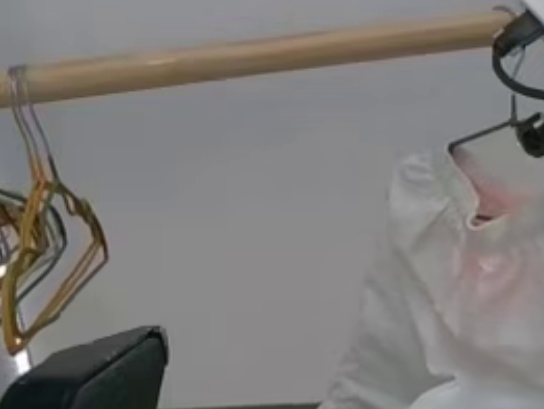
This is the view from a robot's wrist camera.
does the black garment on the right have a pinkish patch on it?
There is a pinkish patch, but the garment is white, not black.
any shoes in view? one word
No
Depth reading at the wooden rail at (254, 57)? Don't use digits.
twenty-five inches
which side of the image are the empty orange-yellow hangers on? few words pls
The left side
